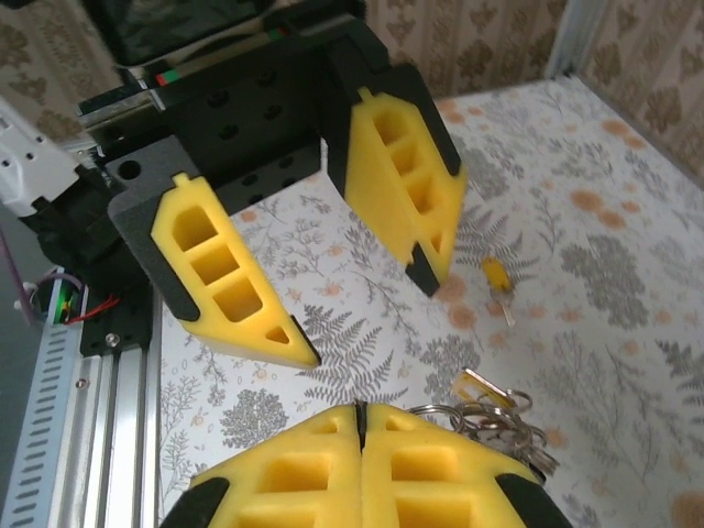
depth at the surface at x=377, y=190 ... 14.4cm.
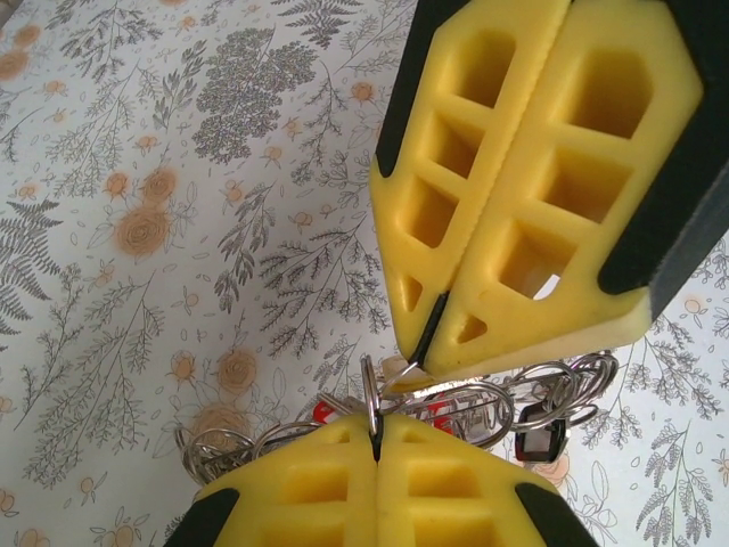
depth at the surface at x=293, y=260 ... 32.4cm.
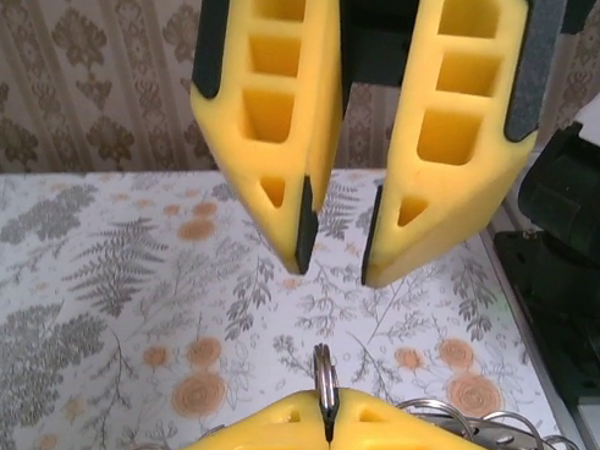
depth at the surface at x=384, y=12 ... 13.1cm.
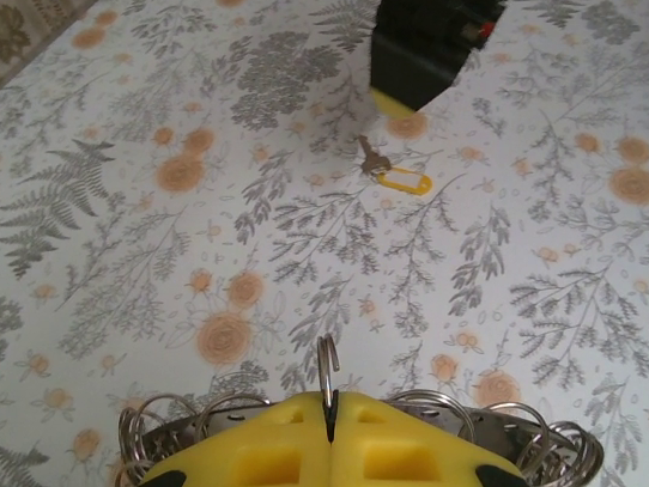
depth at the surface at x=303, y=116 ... 46.4cm.
